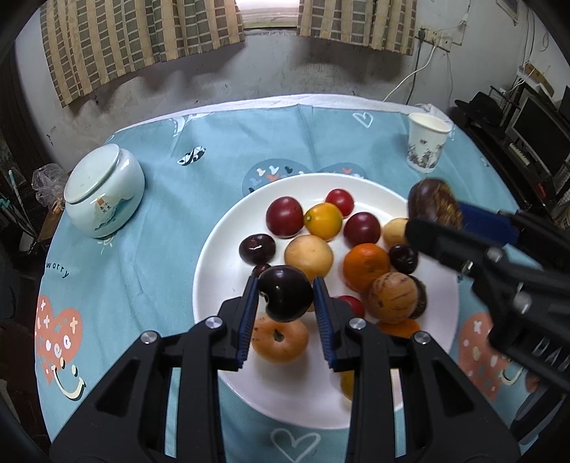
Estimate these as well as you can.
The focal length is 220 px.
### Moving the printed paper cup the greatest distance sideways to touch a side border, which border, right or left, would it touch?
Left.

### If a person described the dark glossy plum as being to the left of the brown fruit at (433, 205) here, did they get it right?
Yes.

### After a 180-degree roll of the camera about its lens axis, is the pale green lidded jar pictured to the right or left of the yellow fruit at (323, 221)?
Right.

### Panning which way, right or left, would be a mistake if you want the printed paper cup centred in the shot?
Left.

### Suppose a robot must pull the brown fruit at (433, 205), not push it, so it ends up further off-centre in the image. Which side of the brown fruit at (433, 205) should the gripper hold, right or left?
Right.

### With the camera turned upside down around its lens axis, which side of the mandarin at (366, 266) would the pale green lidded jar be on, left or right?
Right.

